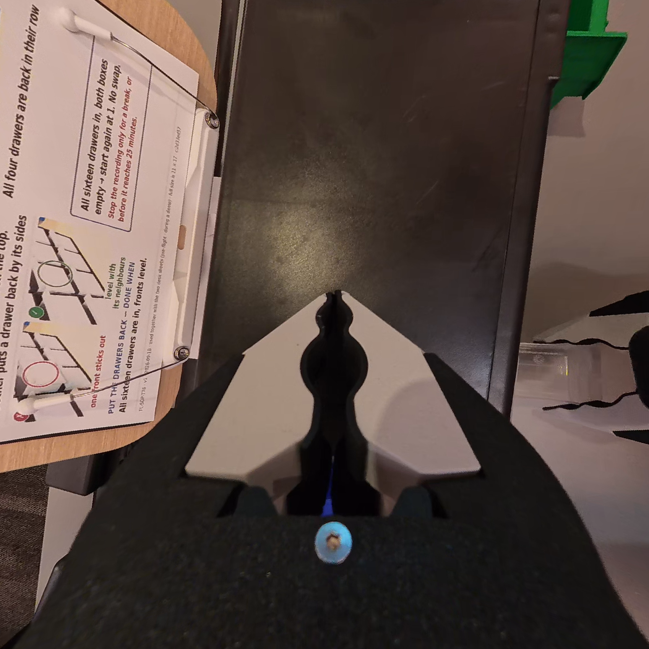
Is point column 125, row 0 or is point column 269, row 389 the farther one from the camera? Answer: Point column 125, row 0
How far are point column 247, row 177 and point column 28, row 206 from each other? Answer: Around 14cm
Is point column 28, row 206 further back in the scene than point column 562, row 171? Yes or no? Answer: No
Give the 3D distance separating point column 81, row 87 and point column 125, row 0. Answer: Around 8cm
